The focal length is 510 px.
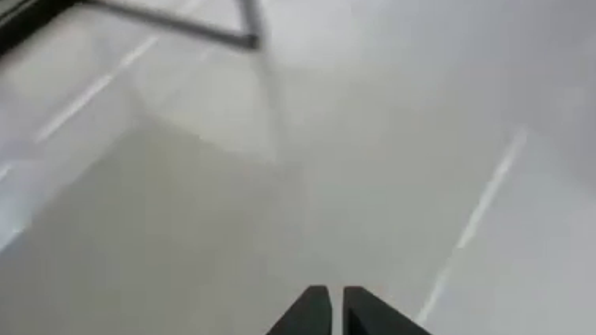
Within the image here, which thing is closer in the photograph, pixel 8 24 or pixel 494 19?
pixel 494 19

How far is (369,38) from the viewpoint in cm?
34.1

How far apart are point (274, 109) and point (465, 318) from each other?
0.17 metres

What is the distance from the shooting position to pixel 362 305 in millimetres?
93

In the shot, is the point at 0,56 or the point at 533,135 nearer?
the point at 533,135

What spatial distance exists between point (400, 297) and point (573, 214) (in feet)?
0.29

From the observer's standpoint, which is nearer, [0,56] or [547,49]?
[547,49]

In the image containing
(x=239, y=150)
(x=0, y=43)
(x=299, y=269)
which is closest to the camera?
(x=299, y=269)

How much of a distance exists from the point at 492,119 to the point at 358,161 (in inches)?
2.93

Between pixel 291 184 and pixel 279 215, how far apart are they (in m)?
0.02

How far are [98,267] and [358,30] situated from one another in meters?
0.22

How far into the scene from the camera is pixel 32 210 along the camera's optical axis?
0.971 ft

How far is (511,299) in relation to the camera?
0.21m

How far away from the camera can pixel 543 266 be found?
0.705 ft

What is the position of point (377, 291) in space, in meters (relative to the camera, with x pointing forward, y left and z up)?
(0.221, -0.034, -0.054)

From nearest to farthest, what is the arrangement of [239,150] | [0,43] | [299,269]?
[299,269]
[239,150]
[0,43]

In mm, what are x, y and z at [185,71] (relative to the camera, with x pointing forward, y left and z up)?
(357, 77, 65)

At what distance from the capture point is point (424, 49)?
32.3 cm

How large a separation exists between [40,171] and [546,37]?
31.8 cm

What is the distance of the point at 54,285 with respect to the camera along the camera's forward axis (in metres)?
0.26

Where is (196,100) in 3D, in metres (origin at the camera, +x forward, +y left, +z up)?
(0.334, 0.065, 0.043)

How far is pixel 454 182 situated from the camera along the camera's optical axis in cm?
25.3

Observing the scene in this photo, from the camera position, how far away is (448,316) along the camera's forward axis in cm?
20.7
